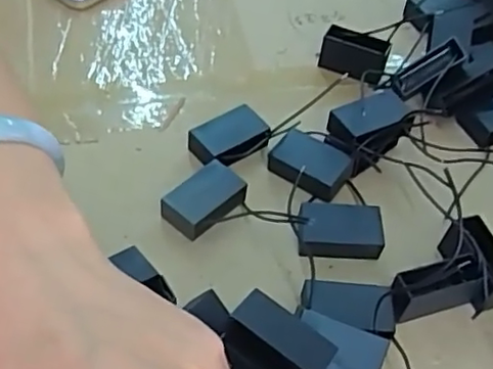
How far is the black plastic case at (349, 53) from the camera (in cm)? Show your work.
Endpoints: (321, 44), (386, 64)
Physical span ≈ 5.0 cm
Span in the image = √((386 − 321)² + (64 − 44)²) = 68 px
Focal length ≈ 620 px
Depth = focal length × physical span ÷ span in the image = 620 × 5.0 ÷ 68 = 45.6 cm
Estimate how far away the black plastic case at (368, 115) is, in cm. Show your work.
Endpoints: (331, 137), (408, 106)
Physical span ≈ 5.4 cm
Span in the image = √((408 − 331)² + (137 − 106)²) = 83 px
Depth = focal length × physical span ÷ span in the image = 620 × 5.4 ÷ 83 = 40.3 cm
